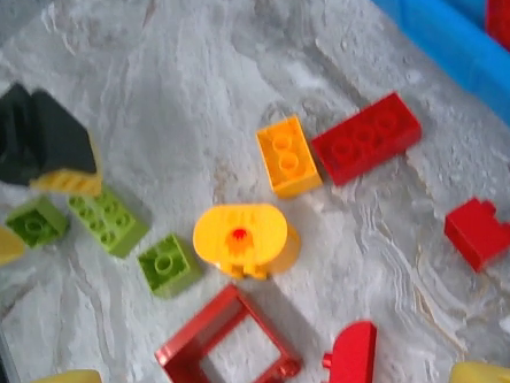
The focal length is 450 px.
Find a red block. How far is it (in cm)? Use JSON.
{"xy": [385, 128], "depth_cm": 28.4}
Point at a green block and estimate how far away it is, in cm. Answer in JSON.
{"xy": [170, 268], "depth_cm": 29.8}
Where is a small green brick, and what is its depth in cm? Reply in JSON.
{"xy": [37, 222], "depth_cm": 35.1}
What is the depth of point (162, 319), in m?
0.312
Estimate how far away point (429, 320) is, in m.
0.258
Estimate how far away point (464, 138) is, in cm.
28.7
